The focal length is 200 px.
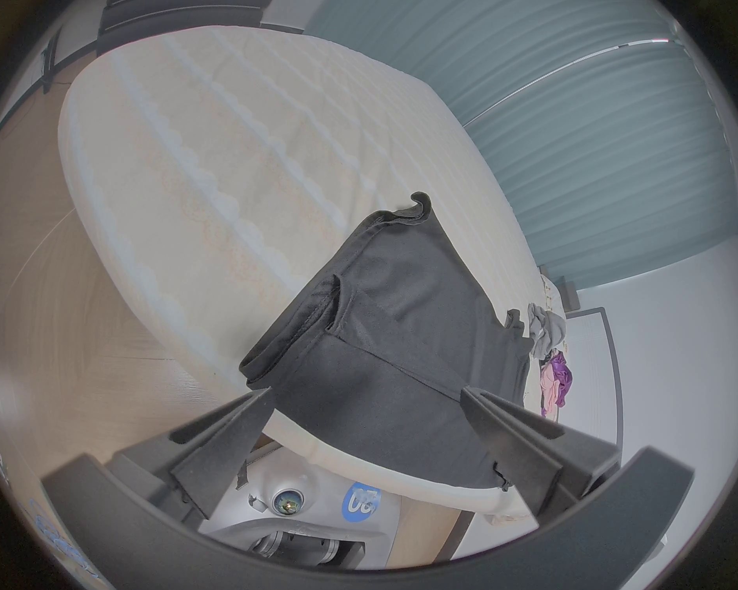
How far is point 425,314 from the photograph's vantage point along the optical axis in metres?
0.231

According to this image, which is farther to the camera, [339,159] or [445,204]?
[445,204]

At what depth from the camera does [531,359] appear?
564 millimetres

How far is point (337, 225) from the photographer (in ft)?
0.606

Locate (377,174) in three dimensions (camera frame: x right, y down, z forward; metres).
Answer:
(0.011, -0.157, 0.242)

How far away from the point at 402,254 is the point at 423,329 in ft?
0.291

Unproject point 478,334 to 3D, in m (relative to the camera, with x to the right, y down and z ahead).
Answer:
(0.181, 0.065, 0.309)

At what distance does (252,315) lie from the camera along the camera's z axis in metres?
0.127

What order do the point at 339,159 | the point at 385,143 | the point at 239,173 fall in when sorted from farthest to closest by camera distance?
1. the point at 385,143
2. the point at 339,159
3. the point at 239,173

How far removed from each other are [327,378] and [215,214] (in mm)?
145

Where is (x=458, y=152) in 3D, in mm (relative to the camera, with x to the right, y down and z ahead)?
(299, -475, 563)

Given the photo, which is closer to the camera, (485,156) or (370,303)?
(370,303)

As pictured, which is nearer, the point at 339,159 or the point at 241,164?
the point at 241,164

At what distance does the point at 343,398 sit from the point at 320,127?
28.7 cm

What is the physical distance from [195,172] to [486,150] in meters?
1.689

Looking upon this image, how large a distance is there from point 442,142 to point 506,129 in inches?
43.41

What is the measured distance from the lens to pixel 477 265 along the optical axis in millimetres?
378

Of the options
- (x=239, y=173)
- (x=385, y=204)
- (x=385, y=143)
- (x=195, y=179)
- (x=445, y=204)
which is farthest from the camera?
(x=445, y=204)

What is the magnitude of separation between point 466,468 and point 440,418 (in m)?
0.118

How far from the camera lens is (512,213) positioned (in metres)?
0.994

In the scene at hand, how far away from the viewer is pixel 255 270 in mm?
133

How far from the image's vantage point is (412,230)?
0.828ft

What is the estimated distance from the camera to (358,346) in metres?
0.164
